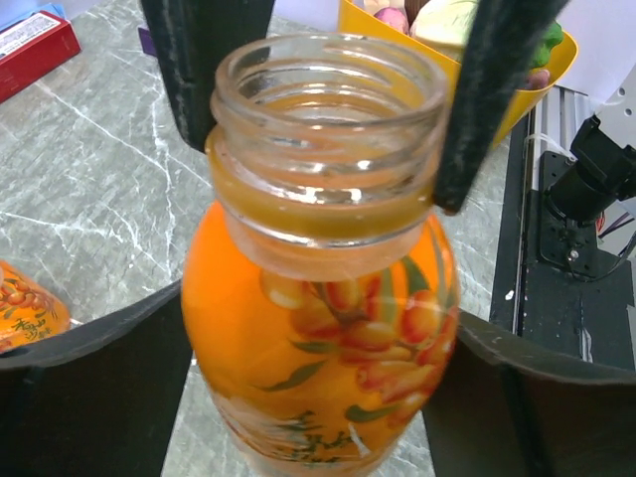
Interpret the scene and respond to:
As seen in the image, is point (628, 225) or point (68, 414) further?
point (628, 225)

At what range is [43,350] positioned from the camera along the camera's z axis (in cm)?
7.9

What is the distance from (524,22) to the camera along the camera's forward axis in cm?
4.1

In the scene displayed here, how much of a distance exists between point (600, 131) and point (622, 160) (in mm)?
36

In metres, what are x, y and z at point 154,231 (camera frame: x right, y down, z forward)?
(-0.174, -0.011, 0.416)

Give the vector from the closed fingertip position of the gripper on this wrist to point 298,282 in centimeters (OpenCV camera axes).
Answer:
(0.3, -1.1, -8.8)

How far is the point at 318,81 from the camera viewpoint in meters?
0.070

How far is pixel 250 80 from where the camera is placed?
65 millimetres

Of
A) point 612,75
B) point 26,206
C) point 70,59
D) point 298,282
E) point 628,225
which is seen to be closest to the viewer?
point 298,282

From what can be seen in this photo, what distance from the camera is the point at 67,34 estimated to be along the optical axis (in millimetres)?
536

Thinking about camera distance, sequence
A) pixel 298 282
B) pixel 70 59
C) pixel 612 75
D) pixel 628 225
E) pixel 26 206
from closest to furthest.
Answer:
pixel 298 282
pixel 26 206
pixel 628 225
pixel 70 59
pixel 612 75

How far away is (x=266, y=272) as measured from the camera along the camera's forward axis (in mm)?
64

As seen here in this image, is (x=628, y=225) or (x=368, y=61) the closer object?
(x=368, y=61)

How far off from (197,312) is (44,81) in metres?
0.607

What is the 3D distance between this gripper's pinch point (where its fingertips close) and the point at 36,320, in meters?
0.259

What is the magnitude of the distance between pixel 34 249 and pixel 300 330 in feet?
1.404

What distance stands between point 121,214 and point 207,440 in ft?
0.829

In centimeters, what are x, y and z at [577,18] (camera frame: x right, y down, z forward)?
(39.5, -33.7, 58.3)

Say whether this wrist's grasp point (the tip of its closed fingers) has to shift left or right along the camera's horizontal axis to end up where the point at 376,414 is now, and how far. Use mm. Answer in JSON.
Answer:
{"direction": "right", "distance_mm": 18}

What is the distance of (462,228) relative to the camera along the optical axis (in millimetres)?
470

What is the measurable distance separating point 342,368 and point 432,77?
5.0 cm

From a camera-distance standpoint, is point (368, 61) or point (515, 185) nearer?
point (368, 61)

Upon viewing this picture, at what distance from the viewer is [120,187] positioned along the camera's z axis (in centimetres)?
44.1

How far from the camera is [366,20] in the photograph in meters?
0.498

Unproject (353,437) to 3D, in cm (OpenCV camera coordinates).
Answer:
(0.8, 4.2, 8.2)

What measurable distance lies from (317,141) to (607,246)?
56.3cm

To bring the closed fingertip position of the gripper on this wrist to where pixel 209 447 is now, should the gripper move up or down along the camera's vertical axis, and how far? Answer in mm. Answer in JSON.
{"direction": "down", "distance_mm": 149}
